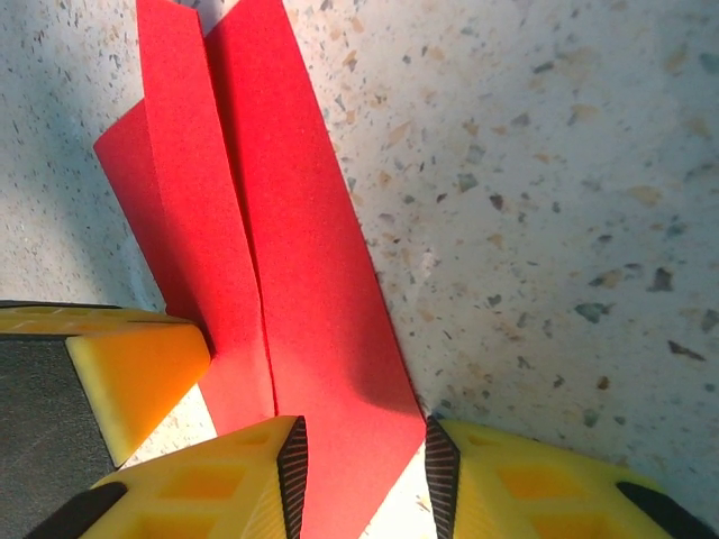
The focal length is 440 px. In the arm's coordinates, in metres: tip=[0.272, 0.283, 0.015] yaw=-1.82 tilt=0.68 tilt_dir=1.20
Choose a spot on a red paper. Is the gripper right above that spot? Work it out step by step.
Red paper: pixel (335, 359)
Going straight down, the gripper lands at: (390, 416)
Error right in the picture ≈ -0.015 m
Error up in the picture ≈ 0.010 m
Picture right, in the arm's axes = (cos(yaw), sin(yaw)) = (cos(-1.82), sin(-1.82)) = (-0.247, -0.969)
Picture up, in the arm's axes = (-sin(yaw), cos(yaw)) = (0.969, -0.247)
Move = error right × picture right + error up × picture up = -0.015 × (-0.247, -0.969) + 0.010 × (0.969, -0.247) = (0.013, 0.012) m
New position = tip + move = (0.272, 0.283) + (0.013, 0.012) = (0.285, 0.295) m
Distance to move = √(0.013² + 0.012²) = 0.018 m
Lined up (within 0.02 m)? 0.018 < 0.02, so yes
